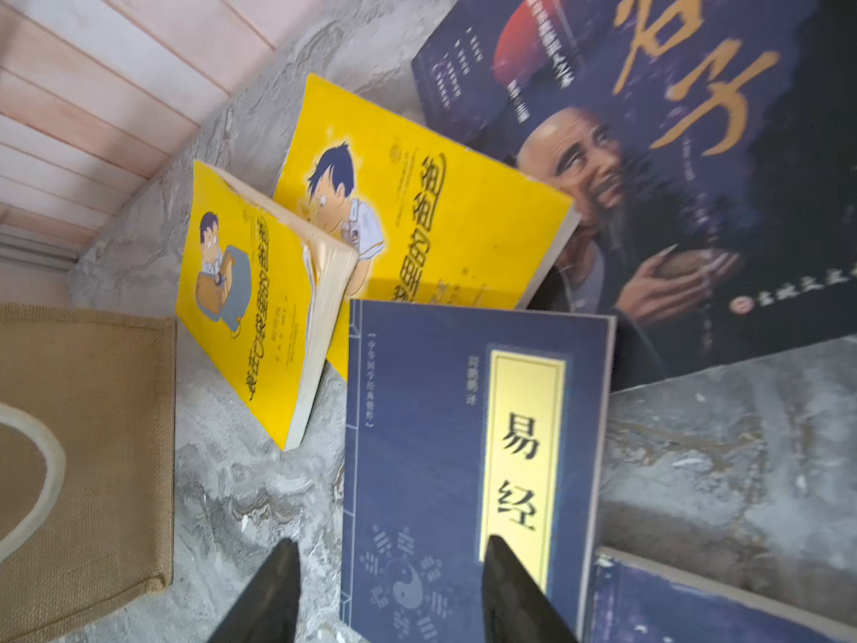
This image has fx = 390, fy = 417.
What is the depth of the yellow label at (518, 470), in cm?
17.3
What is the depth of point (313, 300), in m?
0.238
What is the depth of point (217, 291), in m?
0.335
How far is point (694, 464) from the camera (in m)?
0.153
